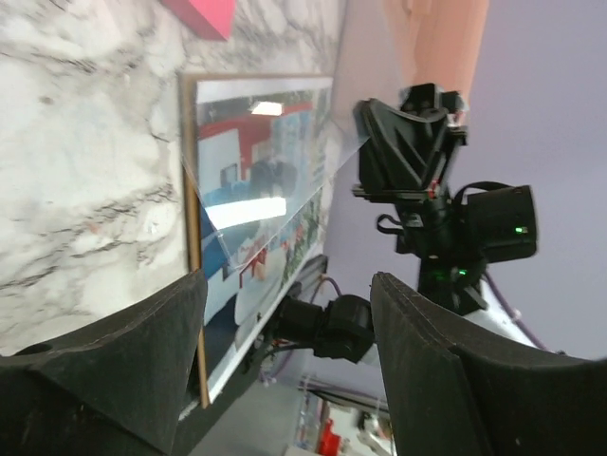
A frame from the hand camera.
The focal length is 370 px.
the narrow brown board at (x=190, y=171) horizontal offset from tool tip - 7.8 centimeters left
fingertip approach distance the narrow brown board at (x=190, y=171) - 12.5 centimeters
